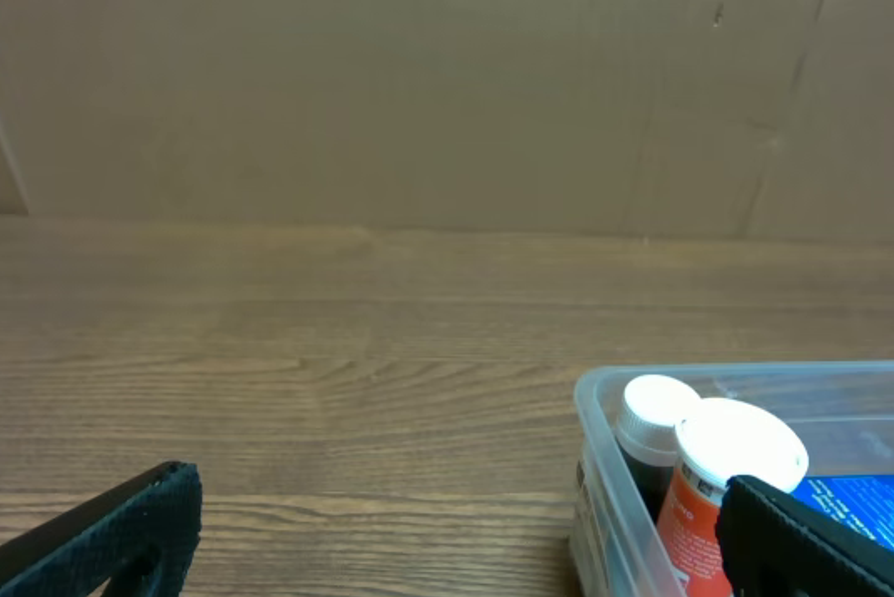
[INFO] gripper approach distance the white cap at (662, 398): 9.5 cm
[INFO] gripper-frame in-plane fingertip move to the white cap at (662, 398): Right 7.7 cm, down 4.9 cm
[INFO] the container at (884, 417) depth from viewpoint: 27.5 cm
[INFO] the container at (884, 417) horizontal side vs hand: Right
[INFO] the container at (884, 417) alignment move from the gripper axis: Right 21.9 cm, down 10.2 cm
